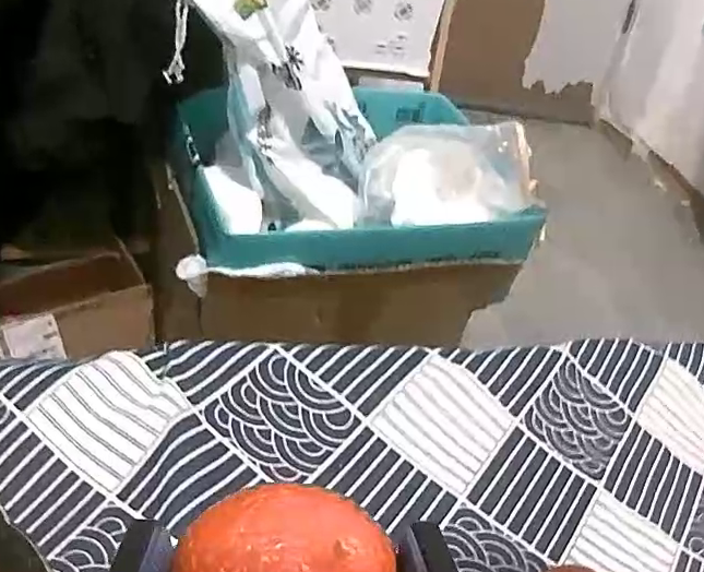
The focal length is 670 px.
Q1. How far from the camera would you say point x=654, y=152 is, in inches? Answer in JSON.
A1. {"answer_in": 73.6}

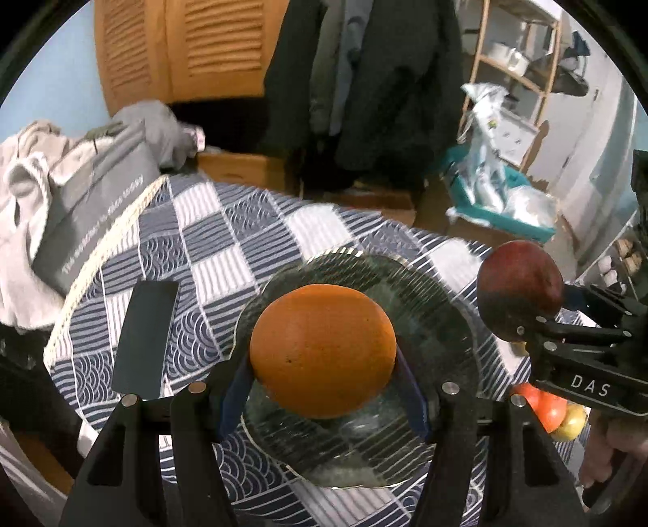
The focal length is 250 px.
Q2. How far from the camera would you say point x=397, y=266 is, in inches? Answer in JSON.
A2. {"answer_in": 11.1}

